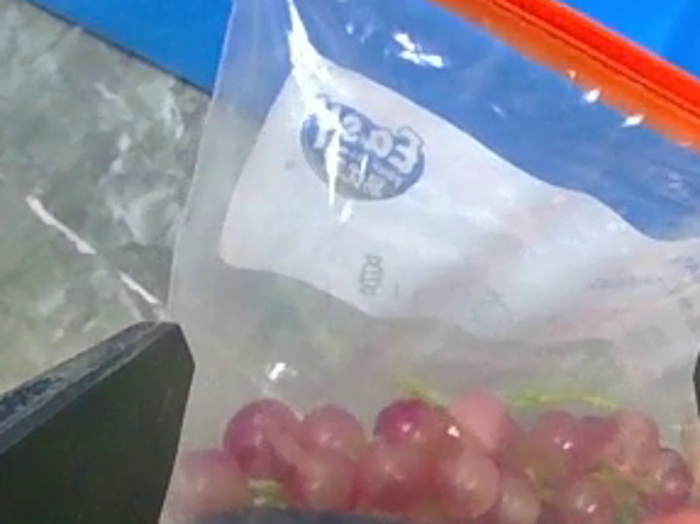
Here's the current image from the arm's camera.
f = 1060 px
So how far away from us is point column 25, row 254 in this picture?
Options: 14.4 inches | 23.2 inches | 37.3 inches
14.4 inches
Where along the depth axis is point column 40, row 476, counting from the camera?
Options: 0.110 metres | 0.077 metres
0.110 metres
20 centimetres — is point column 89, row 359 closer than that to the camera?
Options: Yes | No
Yes
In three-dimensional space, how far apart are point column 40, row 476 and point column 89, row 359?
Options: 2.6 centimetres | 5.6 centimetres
2.6 centimetres
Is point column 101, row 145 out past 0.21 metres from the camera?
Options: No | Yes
Yes
